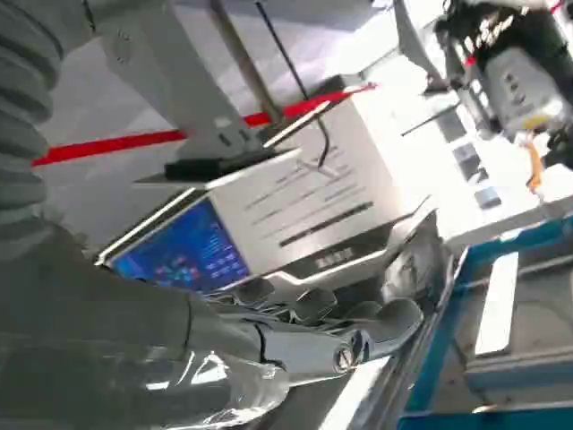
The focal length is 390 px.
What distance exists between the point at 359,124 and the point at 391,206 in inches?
48.03

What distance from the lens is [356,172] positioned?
552.2 centimetres

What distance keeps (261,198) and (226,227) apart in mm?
1045

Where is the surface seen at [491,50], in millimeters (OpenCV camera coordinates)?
(885, -711, 1629)

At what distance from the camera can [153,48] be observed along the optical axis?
1.185 m

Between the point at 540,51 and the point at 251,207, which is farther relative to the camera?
the point at 251,207

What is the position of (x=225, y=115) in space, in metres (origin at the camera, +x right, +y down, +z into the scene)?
(-0.196, -0.321, 1.259)

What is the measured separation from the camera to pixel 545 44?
1.447 m

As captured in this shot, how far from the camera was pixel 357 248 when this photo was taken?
5.759 meters

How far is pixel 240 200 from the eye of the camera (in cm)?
691.0

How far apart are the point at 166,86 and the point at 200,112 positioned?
0.127m

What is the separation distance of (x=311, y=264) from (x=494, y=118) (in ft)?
15.468

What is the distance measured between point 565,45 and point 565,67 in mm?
86

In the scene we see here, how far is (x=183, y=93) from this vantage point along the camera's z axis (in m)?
1.186

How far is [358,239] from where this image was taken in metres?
5.704

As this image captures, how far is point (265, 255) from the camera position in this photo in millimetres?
6857

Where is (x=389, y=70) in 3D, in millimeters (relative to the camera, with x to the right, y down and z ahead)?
(1544, -2173, 5758)

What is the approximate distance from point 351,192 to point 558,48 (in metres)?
4.223

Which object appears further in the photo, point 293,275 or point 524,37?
point 293,275

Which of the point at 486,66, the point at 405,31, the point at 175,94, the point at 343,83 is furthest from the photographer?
the point at 343,83

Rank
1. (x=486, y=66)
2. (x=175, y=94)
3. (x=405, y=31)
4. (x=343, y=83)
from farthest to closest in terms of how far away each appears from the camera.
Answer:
(x=343, y=83), (x=405, y=31), (x=486, y=66), (x=175, y=94)

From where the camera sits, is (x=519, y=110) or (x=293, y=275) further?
(x=293, y=275)

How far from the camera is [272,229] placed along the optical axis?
261.55 inches
